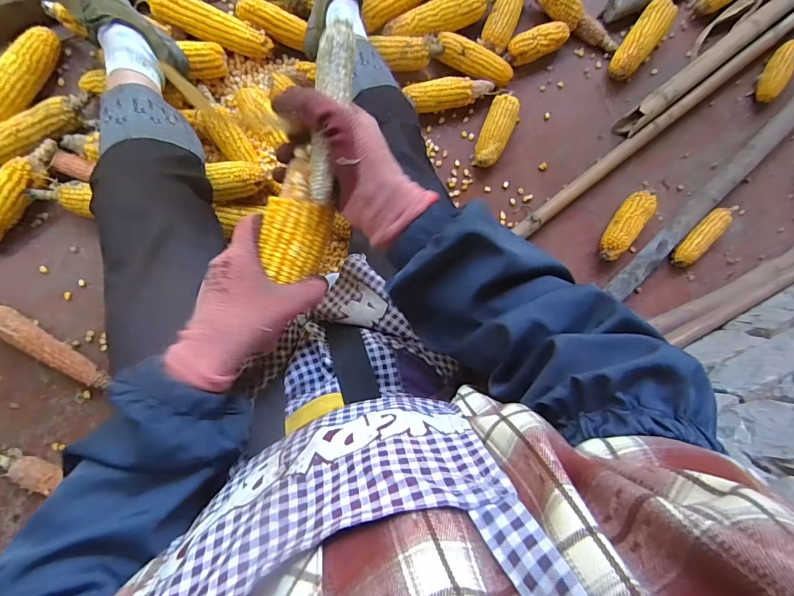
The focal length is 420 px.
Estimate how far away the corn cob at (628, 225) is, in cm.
83.8
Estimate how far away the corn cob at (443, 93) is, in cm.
81.1
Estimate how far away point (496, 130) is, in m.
0.798
